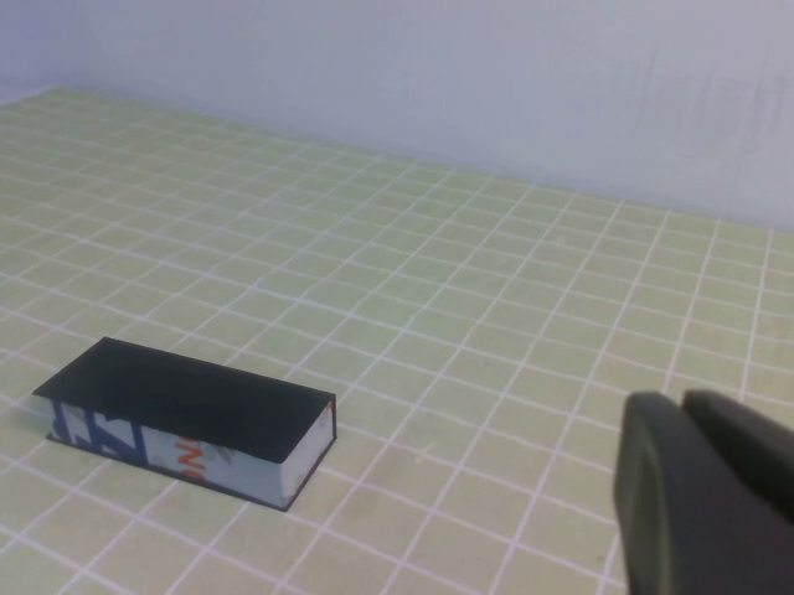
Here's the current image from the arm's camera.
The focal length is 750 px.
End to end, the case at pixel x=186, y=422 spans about 6.9 inches.
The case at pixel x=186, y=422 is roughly 2.9 inches across.
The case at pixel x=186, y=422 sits 17.3 inches from the camera.
